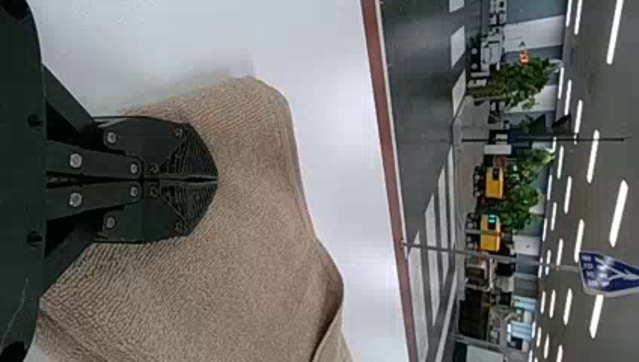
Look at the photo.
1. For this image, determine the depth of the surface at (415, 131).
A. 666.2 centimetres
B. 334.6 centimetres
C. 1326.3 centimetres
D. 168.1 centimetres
B
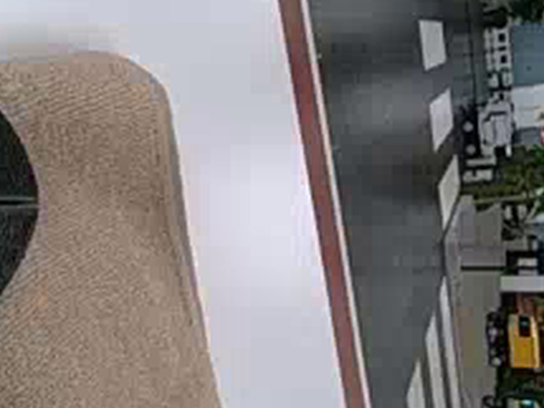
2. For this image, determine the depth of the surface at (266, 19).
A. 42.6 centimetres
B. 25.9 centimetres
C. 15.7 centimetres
A
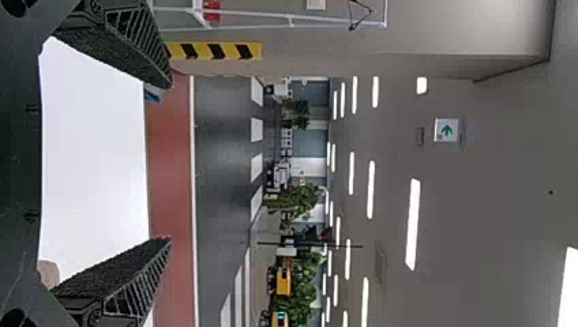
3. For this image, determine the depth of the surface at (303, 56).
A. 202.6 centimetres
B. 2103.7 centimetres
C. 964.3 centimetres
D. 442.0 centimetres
A
